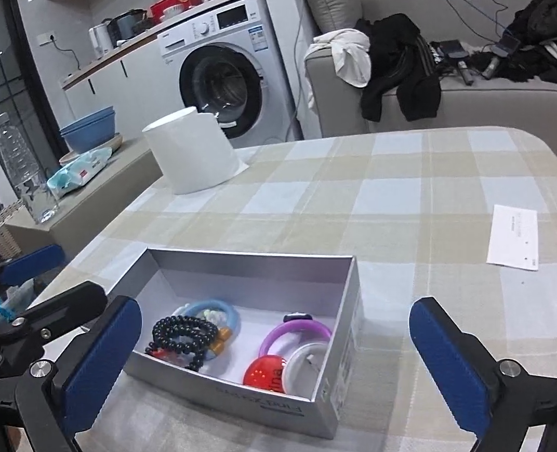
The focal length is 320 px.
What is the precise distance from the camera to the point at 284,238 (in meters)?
0.335

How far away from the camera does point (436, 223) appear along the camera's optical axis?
284 mm

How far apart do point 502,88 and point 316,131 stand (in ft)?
2.702

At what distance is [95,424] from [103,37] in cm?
208.2

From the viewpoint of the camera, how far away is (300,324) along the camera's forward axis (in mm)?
214

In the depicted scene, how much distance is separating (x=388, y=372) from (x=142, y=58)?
1875mm

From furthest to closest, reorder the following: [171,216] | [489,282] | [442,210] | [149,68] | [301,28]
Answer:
[149,68] → [301,28] → [171,216] → [442,210] → [489,282]

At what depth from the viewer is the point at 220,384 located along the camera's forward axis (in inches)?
5.66

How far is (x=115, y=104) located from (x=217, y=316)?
2.004 metres

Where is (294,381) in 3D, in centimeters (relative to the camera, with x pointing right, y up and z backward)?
(0.9, -9.0, -16.9)

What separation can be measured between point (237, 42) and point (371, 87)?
634 millimetres

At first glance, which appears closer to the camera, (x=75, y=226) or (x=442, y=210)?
(x=442, y=210)

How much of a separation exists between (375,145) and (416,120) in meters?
0.660

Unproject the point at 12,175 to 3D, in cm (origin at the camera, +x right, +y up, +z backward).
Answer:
(-48.0, 8.3, -42.5)

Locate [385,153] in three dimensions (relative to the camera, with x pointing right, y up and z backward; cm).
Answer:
(15.3, 10.1, -43.0)

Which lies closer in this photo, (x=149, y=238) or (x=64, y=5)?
(x=149, y=238)

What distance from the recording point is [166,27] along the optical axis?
1.318 metres

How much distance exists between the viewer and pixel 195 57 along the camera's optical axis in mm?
1298

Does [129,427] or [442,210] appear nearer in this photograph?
[129,427]

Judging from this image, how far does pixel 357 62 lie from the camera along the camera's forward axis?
952 millimetres

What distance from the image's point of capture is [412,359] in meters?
0.185

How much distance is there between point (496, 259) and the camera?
223 mm

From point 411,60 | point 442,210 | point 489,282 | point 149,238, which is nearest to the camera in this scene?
point 489,282
